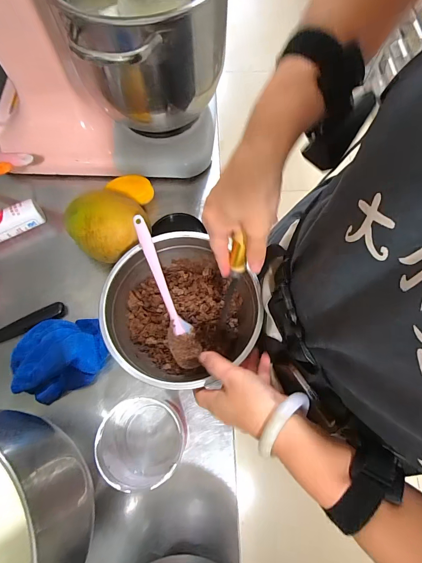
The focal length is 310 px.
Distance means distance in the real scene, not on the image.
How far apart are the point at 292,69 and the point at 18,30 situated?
1.274 feet

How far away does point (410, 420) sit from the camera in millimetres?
185

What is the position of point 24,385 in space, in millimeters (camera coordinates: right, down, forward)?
(-248, 139, 414)

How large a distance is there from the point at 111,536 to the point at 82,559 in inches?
3.22

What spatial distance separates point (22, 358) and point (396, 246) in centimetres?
45.8

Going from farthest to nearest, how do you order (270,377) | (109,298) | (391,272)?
(109,298)
(270,377)
(391,272)

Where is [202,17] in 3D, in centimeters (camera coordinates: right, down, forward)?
(-1.0, -29.7, 35.8)

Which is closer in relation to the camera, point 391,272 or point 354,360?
point 391,272

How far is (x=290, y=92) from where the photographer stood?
22.7 centimetres

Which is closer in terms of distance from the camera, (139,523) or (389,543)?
(389,543)

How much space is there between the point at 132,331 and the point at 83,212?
0.18 meters

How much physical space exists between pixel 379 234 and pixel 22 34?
1.642 feet

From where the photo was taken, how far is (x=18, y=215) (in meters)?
0.49

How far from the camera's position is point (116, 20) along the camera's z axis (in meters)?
0.33

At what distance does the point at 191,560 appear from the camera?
326 mm

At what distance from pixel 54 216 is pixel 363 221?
0.54m

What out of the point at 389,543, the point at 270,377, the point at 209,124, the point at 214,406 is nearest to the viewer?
the point at 389,543

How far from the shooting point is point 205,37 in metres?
0.39

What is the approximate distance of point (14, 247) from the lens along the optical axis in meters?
0.54

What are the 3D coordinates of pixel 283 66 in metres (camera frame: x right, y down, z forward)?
(0.053, -0.155, 0.228)

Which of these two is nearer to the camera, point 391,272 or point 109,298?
point 391,272

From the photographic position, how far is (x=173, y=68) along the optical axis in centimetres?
39.0

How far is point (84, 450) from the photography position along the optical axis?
449 mm
